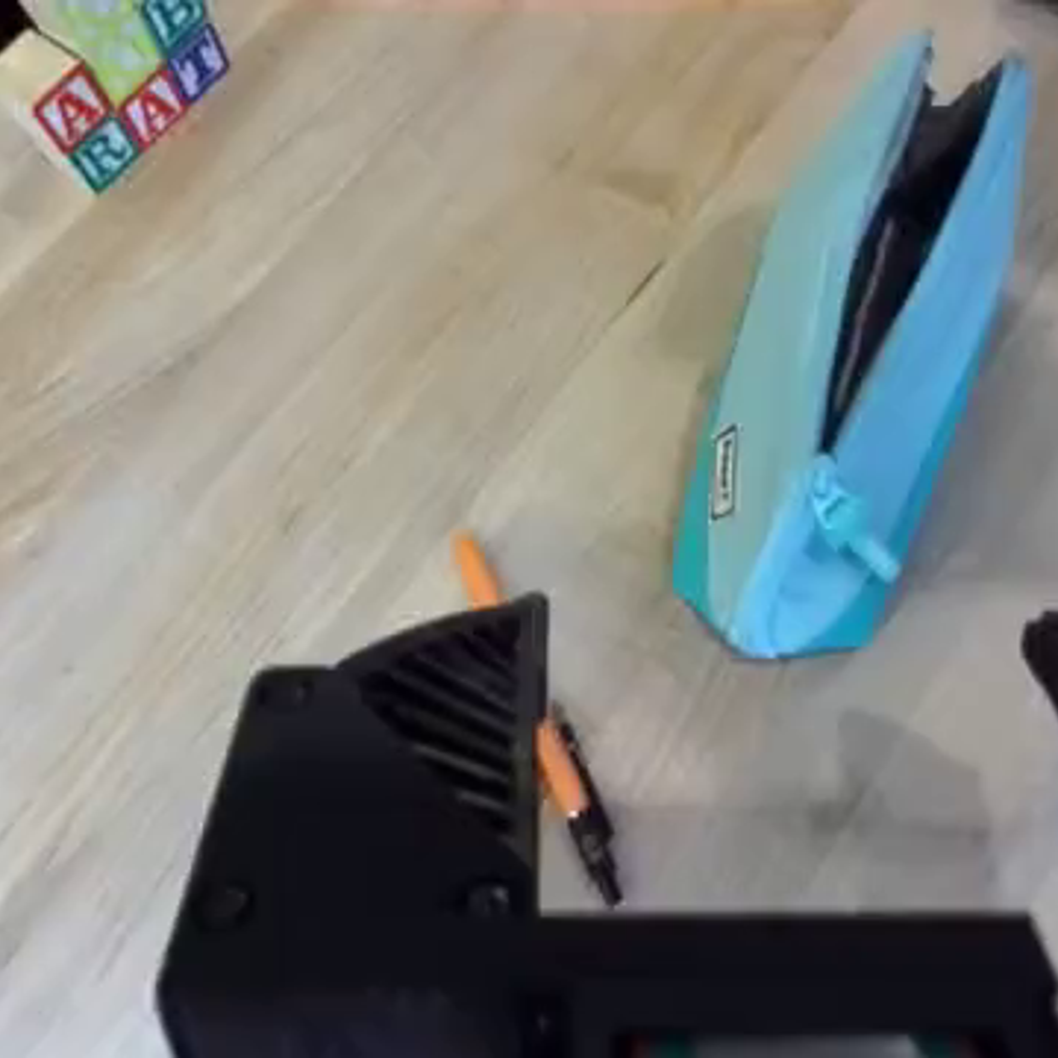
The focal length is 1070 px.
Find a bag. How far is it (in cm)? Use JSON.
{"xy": [853, 486], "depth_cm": 33.9}
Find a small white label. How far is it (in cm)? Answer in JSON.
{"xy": [727, 436], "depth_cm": 37.5}
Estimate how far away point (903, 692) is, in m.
0.40
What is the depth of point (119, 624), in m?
0.42
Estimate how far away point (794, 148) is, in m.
0.47
